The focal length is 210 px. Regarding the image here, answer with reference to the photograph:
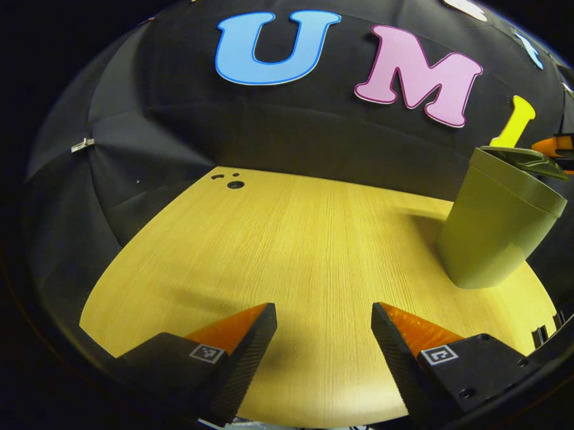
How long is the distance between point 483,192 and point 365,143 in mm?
369

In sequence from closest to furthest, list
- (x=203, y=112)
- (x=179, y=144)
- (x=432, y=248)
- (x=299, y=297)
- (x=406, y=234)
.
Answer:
1. (x=299, y=297)
2. (x=432, y=248)
3. (x=406, y=234)
4. (x=203, y=112)
5. (x=179, y=144)

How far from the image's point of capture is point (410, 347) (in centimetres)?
6.8

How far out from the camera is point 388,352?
0.279ft

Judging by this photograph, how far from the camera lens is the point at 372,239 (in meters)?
0.42

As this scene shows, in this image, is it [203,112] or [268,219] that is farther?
[203,112]

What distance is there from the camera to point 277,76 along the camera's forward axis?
1.379 ft

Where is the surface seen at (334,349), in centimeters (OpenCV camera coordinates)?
(5.2, 19.7, 20.4)

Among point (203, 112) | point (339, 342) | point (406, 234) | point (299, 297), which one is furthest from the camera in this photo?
point (203, 112)

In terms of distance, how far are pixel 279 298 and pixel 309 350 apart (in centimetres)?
10.1

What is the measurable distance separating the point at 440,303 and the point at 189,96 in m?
0.86

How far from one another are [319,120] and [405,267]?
471 millimetres

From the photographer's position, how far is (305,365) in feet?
0.60

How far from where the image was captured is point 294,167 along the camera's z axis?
639mm

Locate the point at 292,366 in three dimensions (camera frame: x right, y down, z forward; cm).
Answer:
(-0.4, 20.8, 18.2)

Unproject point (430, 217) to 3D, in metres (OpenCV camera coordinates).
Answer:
(0.438, 0.008, 0.514)

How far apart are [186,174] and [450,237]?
0.83m

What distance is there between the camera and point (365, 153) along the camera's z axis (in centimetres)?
54.8

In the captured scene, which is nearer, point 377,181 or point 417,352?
point 417,352

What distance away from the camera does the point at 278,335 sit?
0.741ft

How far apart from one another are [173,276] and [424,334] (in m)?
0.36

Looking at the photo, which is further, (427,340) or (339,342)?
(339,342)

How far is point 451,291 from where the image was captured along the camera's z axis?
10.38 inches
